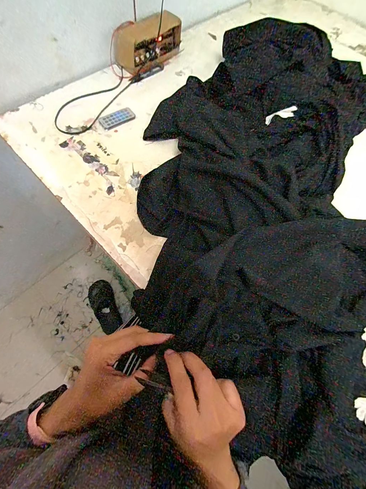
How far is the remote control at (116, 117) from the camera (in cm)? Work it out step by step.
Edges: (100, 125), (133, 111)
Actual size across the line of sight: about 8.6 cm
Size in the image = sqrt((133 - 100)^2 + (125 - 111)^2) = 36 px
Focal length: about 220 px
Distance from the camera = focal length * actual size / size in the image = 220 * 8.6 / 36 = 52.6 cm
